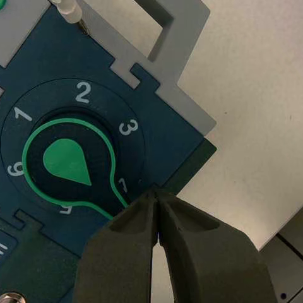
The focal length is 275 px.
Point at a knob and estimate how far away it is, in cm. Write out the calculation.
Location: (67, 163)
Edge pixels: (26, 181), (115, 160)
Apparent span = sqrt((115 - 26)**2 + (181 - 160)**2) = 91 px
True span ~ 4.2 cm
Distance = focal length * true span / apparent span = 275 * 4.2 / 91 = 12.7 cm
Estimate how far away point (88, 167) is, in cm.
12.7
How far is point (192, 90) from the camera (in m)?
0.232
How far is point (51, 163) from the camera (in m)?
0.124
